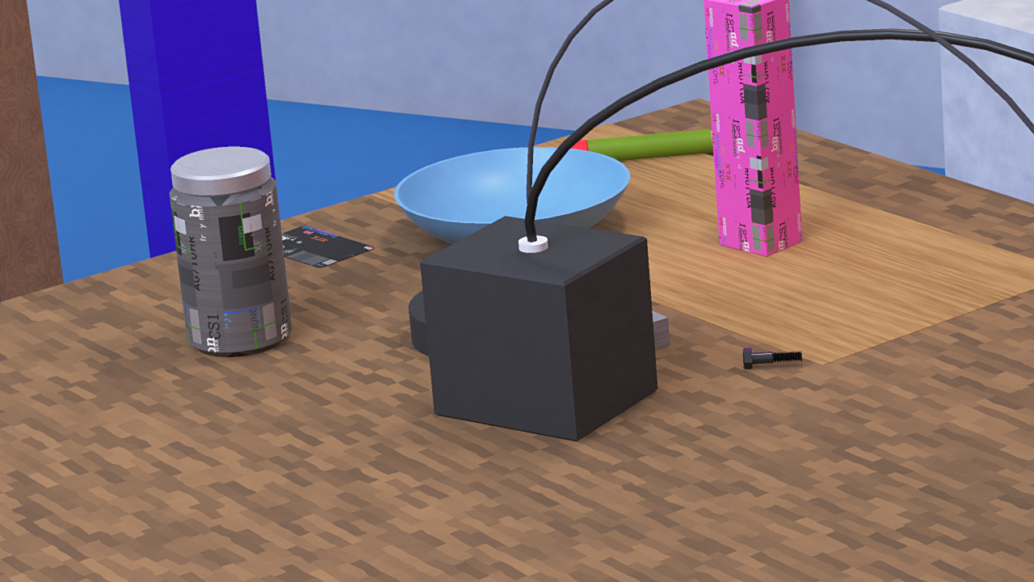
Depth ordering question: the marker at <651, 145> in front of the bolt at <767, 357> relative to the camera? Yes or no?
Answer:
no
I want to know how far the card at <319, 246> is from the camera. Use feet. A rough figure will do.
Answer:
9
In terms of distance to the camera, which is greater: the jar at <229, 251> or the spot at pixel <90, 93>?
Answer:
spot at pixel <90, 93>
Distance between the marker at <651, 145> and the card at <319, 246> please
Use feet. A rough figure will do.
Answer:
1
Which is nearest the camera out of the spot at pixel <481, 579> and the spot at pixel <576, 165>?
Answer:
spot at pixel <481, 579>
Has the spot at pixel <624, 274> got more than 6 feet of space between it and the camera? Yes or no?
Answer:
yes
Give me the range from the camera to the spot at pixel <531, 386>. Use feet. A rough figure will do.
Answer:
8
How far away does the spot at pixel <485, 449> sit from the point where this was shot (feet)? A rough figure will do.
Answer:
8
